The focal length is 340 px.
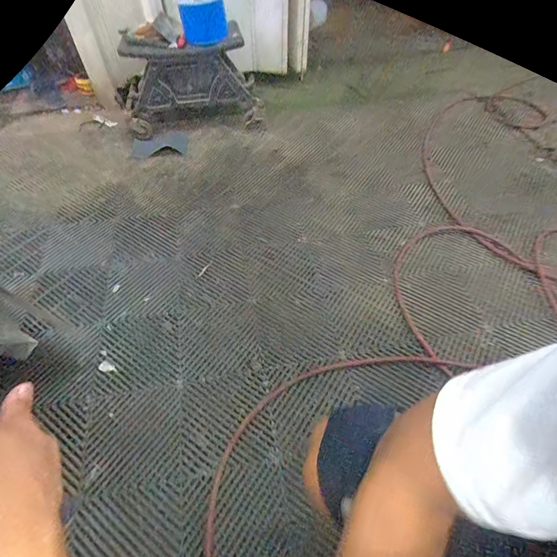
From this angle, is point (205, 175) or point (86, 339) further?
point (205, 175)

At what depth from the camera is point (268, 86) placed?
1.685 meters

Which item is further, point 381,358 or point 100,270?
point 100,270

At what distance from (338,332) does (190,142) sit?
108.1 cm

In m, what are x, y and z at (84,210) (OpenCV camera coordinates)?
(-0.693, -0.244, 1.224)

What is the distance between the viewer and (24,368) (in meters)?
0.839

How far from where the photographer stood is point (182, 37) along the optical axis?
1.228 m

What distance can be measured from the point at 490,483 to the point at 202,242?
0.996 m

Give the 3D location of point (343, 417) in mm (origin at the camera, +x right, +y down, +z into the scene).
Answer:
(150, 322, 794)

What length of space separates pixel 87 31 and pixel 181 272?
112.4 cm

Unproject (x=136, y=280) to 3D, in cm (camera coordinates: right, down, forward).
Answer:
(-43.5, 0.7, 105.0)

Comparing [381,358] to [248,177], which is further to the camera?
[248,177]

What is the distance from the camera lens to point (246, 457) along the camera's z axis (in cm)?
73.7

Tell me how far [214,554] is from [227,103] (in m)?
1.472

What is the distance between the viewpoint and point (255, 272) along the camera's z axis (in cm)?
106.3

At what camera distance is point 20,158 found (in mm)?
1450

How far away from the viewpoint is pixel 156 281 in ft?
3.438

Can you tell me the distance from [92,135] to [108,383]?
43.42 inches

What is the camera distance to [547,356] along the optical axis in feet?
0.765

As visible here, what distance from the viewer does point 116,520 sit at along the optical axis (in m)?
0.665

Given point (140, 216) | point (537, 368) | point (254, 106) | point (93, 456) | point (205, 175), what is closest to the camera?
point (537, 368)

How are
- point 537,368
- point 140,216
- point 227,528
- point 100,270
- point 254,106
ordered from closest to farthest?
point 537,368
point 227,528
point 100,270
point 140,216
point 254,106

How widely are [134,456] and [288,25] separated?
1.727 metres
